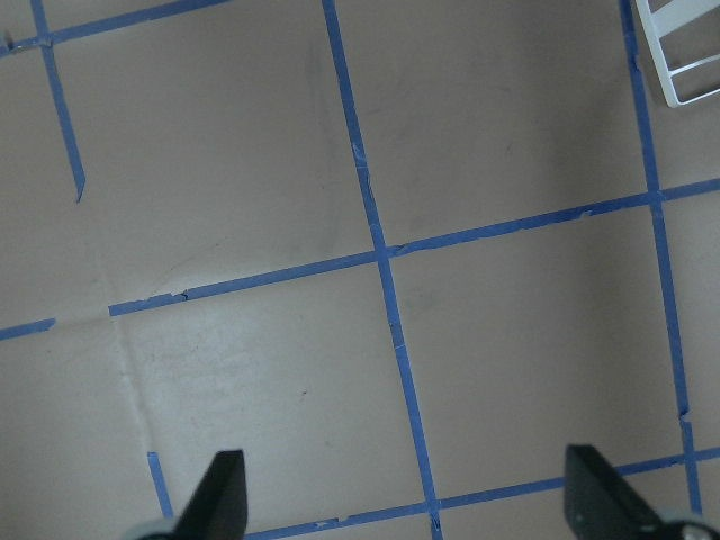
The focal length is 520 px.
the spot at pixel (x=311, y=434) depth = 48.2 cm
viewer distance to the spot at pixel (x=615, y=412) = 47.2 cm
the spot at pixel (x=236, y=361) z distance from camera = 47.5 cm
estimated depth of the spot at pixel (x=209, y=351) = 47.4 cm
range to the spot at pixel (x=259, y=60) = 44.2 cm
the spot at pixel (x=522, y=234) observed depth = 45.4 cm
range the spot at pixel (x=209, y=351) to the spot at pixel (x=236, y=361) = 2.6 cm
